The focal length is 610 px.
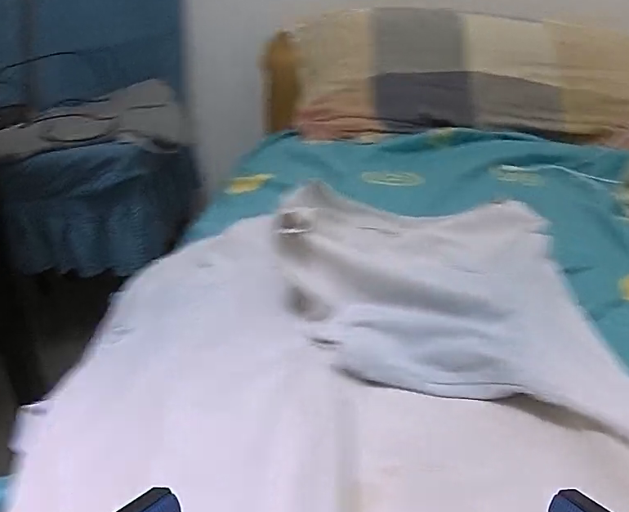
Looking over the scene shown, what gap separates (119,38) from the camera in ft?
4.099

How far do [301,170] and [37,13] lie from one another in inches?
33.71

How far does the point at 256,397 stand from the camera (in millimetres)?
353

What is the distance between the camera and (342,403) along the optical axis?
34.7 cm

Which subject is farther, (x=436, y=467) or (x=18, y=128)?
(x=18, y=128)

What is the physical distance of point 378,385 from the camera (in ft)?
1.204

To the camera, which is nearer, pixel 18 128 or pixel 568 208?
pixel 568 208

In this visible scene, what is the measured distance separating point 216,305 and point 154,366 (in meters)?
0.086

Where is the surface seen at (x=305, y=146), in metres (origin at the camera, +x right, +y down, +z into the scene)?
(-0.016, -0.169, 0.937)

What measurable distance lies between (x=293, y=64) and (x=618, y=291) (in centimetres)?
83.8

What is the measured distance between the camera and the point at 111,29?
4.080 feet

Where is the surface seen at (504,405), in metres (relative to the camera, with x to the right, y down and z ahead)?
(0.114, 0.088, 0.347)

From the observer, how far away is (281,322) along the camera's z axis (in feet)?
1.418

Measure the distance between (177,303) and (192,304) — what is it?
15mm

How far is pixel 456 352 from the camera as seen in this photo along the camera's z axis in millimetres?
378

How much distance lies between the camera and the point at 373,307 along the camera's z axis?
1.396ft

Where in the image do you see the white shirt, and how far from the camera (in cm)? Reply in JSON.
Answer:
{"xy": [279, 474], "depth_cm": 29.2}

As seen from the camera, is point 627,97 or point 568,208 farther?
point 627,97
